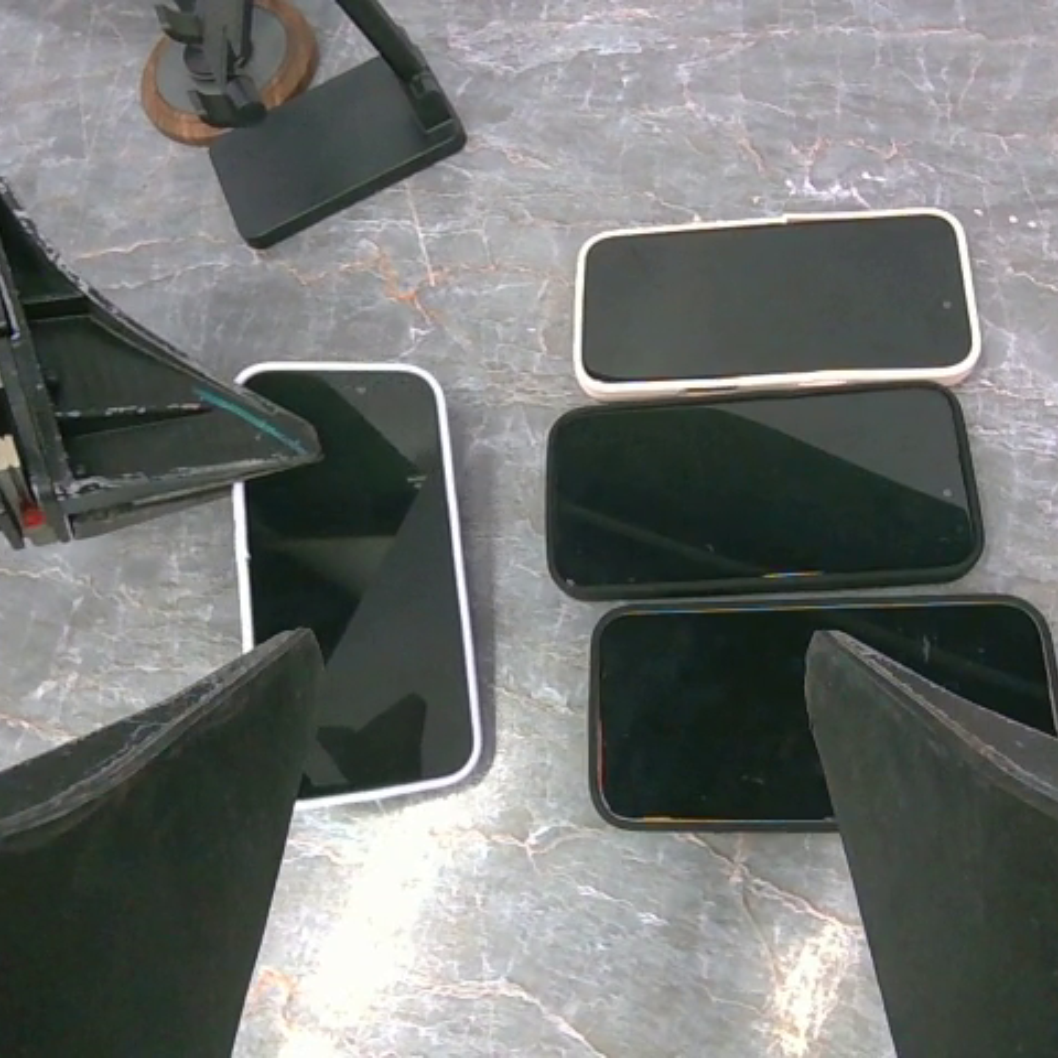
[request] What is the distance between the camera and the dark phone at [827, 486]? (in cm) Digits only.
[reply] 30.6
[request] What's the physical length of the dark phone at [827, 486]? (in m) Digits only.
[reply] 0.151
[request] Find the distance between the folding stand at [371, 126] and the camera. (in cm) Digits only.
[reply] 40.2
